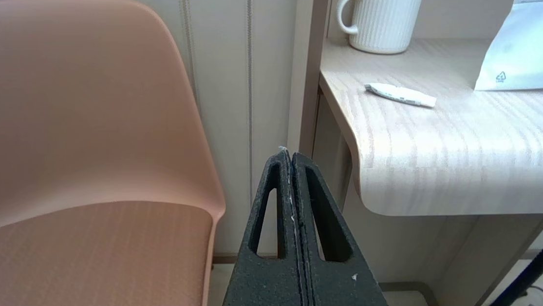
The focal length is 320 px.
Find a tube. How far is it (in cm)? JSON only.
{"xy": [399, 95], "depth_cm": 33.5}
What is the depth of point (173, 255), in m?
0.525
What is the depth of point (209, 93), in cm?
66.3
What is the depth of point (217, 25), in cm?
57.9
